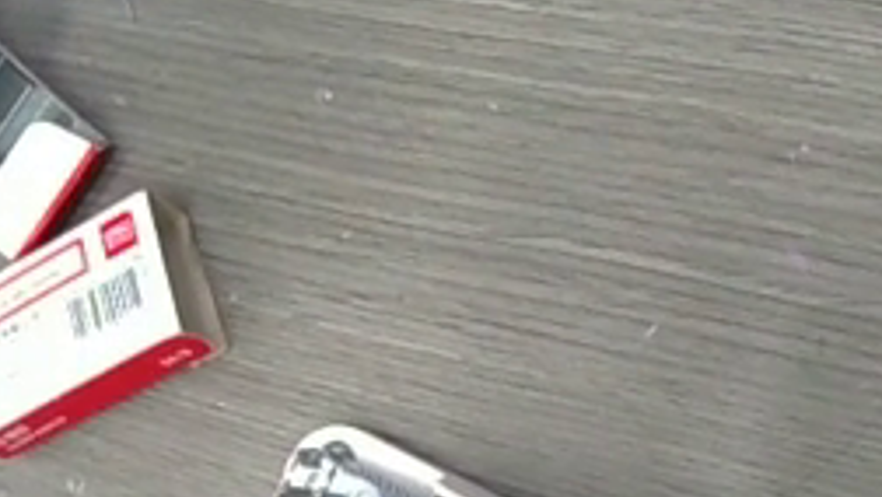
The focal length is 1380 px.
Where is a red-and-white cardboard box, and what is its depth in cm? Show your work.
Location: (99, 313)
Edges: (33, 252), (112, 404)
Apparent span = sqrt((112 - 33)**2 + (404 - 252)**2) = 171 px
Physical span ~ 4.2 cm
Depth = focal length * physical span / apparent span = 1380 * 4.2 / 171 = 33.9 cm
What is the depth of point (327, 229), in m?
0.32
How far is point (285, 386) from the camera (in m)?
0.32
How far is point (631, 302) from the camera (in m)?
0.29
